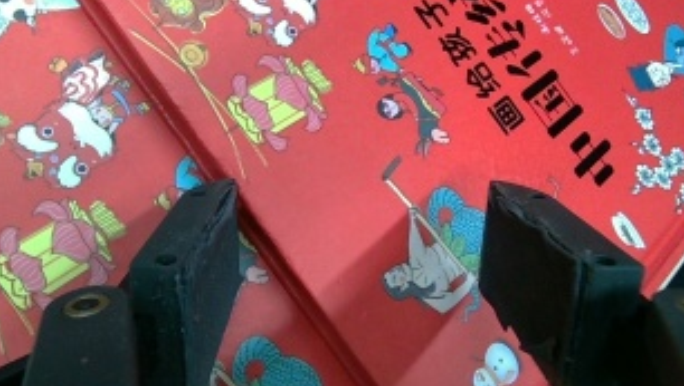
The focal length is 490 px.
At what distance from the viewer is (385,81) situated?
4.36 inches

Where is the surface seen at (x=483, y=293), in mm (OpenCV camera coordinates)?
(28, 20, 98)

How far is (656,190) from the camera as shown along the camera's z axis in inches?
5.70

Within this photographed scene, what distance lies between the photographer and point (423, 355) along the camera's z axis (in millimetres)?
97

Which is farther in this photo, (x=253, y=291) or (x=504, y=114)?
(x=504, y=114)

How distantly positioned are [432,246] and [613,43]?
0.342 ft

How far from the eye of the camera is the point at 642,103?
0.15m

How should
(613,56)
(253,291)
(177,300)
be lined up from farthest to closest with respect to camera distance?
1. (613,56)
2. (253,291)
3. (177,300)

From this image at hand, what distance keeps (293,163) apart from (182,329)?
0.04 meters

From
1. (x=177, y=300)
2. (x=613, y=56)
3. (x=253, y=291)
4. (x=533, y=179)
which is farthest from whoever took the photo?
(x=613, y=56)

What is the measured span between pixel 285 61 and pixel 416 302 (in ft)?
0.19

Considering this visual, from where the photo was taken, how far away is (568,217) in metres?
0.08

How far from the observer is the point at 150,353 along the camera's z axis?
0.07 meters

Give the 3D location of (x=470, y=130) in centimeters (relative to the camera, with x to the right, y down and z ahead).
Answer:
(3.1, -1.5, 11.8)

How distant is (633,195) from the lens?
13.9cm

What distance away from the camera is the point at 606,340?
2.81 inches

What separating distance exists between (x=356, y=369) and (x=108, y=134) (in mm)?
72

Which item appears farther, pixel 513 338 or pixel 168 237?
pixel 513 338

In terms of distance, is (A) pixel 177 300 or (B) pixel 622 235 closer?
(A) pixel 177 300

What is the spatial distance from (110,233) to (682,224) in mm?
155

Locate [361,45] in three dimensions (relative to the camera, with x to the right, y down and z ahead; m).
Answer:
(0.004, -0.034, 0.111)

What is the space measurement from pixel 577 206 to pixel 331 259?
7.1 centimetres

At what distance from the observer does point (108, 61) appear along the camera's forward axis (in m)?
0.10
